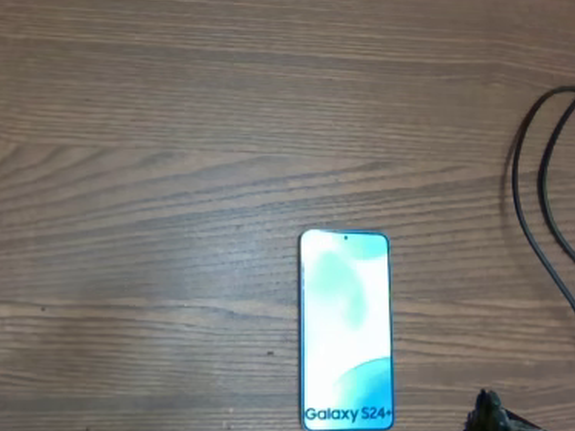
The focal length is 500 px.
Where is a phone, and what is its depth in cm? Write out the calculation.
Location: (345, 267)
Endpoints: (347, 231), (347, 430)
Apparent size = 430 - 231 = 199 px
Real size ~ 15.8 cm
Distance from the camera = focal length * real size / apparent size = 500 * 15.8 / 199 = 39.7 cm
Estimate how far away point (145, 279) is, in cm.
39.1
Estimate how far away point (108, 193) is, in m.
0.40
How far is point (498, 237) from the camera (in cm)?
44.2
